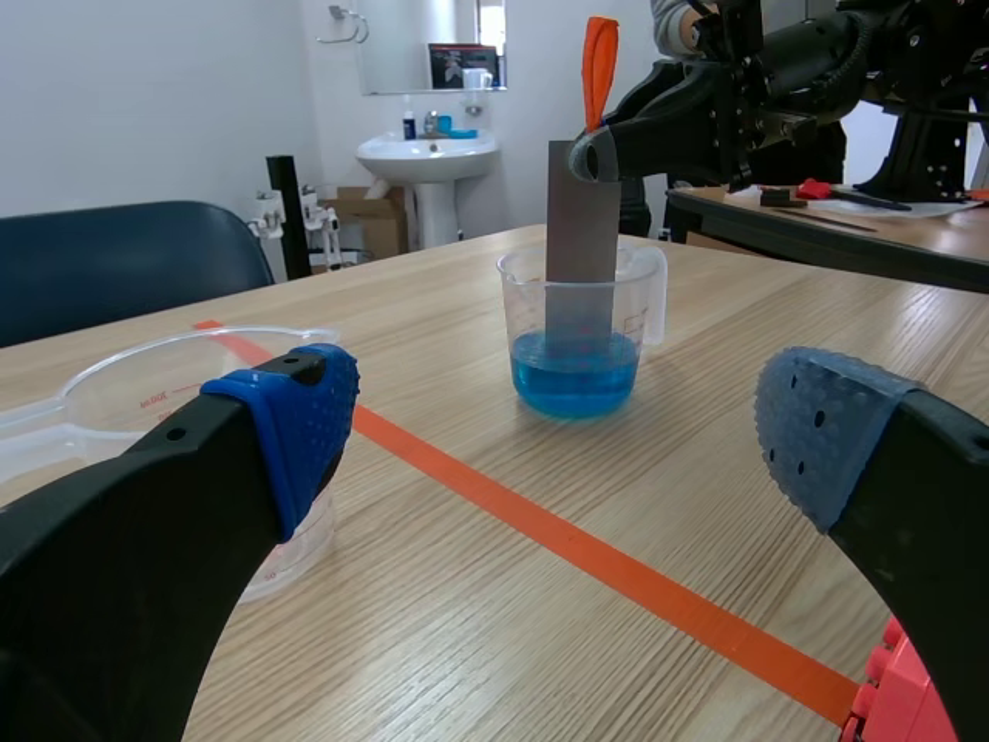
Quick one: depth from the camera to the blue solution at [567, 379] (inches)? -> The blue solution at [567, 379] sits about 13.7 inches away.
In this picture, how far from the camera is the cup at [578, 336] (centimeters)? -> Approximately 33.3 centimeters.
